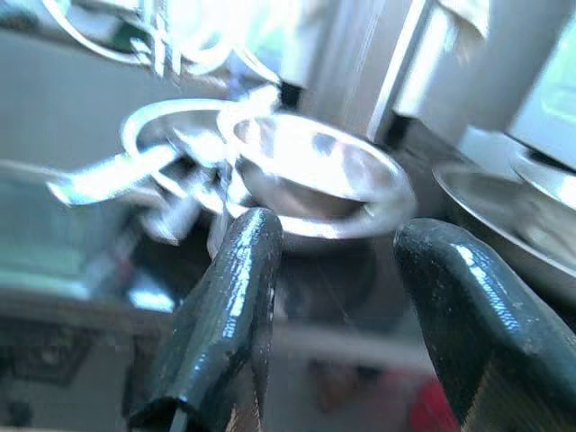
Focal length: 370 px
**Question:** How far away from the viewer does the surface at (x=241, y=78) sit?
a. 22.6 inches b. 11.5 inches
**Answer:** a

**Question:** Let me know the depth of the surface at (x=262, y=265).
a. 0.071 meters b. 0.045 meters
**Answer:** a

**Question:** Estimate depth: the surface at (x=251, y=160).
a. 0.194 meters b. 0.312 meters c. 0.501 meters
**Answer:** a

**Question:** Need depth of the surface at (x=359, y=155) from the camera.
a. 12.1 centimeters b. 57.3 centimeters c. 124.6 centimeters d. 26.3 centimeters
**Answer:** d

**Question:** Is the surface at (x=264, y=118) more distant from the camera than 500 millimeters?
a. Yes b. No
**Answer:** b

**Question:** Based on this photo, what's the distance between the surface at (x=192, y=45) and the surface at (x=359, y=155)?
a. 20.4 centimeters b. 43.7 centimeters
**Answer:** b

